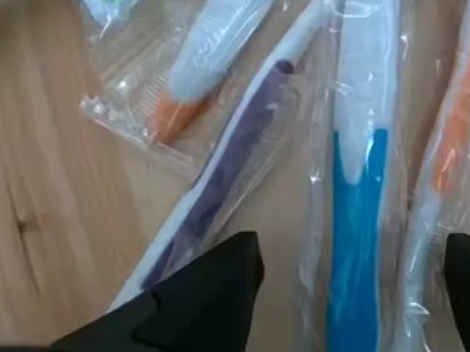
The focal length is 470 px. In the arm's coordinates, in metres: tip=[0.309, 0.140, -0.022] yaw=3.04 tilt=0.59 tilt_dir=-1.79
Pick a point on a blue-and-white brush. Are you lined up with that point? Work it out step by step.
Blue-and-white brush: at (359, 184)
Going straight down, the gripper lands at: (351, 251)
Gap right in the picture ≈ 0.000 m
Gap up in the picture ≈ 0.013 m
Picture right, in the arm's axes = (cos(yaw), sin(yaw)) = (cos(3.04), sin(3.04)) = (-0.995, 0.101)
Picture up, in the arm's axes = (-sin(yaw), cos(yaw)) = (-0.101, -0.995)
Move = gap right × picture right + gap up × picture up = 0.000 × (-0.995, 0.101) + 0.013 × (-0.101, -0.995) = (-0.001, -0.013) m
Goal = tip + move = (0.309, 0.140) + (-0.001, -0.013) = (0.308, 0.127) m
Distance to move = √((-0.001)² + (-0.013)²) = 0.013 m
Lined up (within 0.02 m)? 0.013 < 0.02, so yes
